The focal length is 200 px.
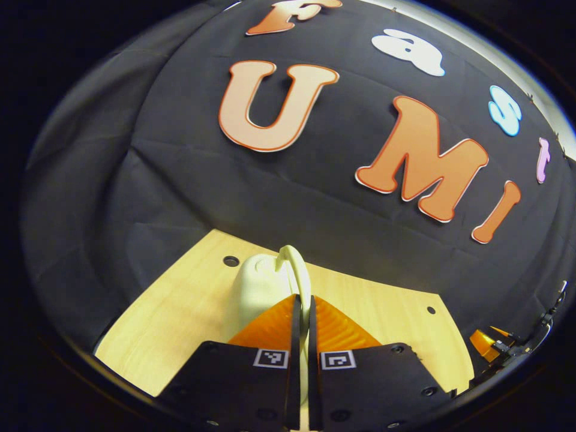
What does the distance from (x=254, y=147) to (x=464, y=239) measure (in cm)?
84.8

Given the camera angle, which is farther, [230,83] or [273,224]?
[273,224]

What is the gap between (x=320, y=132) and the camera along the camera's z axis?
0.464 metres

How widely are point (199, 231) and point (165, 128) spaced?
1.721ft

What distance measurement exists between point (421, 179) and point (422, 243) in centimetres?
28.8

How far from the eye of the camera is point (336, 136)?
463 mm

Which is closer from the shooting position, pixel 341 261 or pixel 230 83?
pixel 230 83

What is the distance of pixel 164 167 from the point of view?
62.5 centimetres

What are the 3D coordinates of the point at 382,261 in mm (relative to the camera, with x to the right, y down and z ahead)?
(367, 202, 666)

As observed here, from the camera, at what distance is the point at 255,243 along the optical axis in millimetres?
793

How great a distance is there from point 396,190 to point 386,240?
0.219 meters

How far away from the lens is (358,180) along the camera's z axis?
20.22 inches

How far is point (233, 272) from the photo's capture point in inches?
25.18

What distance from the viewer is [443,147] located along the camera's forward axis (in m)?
0.389

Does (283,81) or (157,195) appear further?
(157,195)

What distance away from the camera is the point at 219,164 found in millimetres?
588

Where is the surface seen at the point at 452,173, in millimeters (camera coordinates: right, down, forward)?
(497, -153, 413)

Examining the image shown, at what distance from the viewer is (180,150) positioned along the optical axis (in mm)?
574

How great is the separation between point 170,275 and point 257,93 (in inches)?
26.54

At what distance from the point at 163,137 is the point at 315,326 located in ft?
2.553

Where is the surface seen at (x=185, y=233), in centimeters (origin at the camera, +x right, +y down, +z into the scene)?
(-48.2, 8.7, 80.2)
